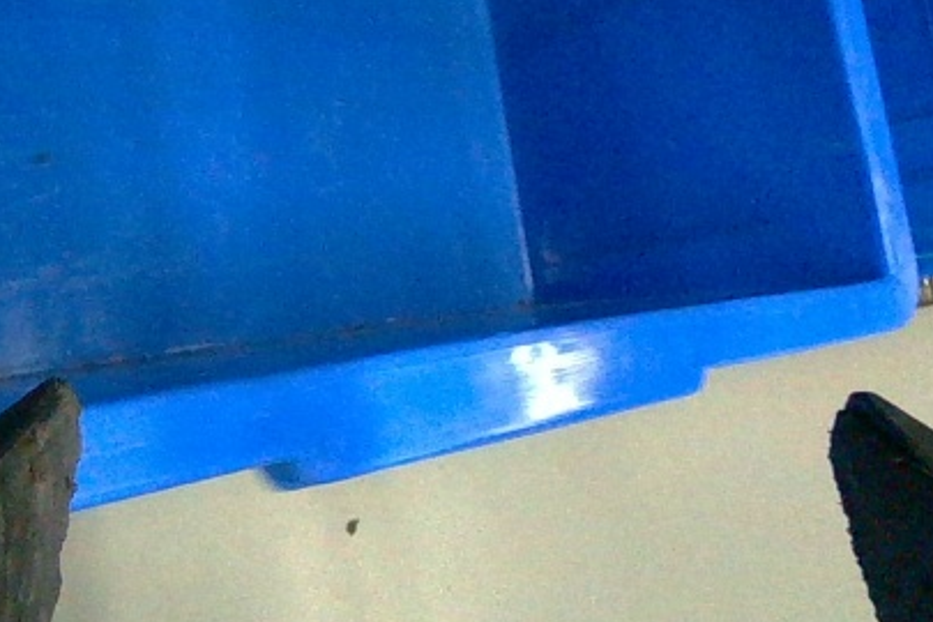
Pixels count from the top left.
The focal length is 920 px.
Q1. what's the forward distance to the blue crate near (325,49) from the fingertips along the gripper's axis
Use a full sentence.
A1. The blue crate near (325,49) lies ahead of the gripper tips, along the gripper axis, by 11.5 inches.

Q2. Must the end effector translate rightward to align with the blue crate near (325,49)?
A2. No

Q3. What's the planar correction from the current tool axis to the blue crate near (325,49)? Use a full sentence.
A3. It's 0.9 inches to the left and 2.6 inches down in the gripper's frame.

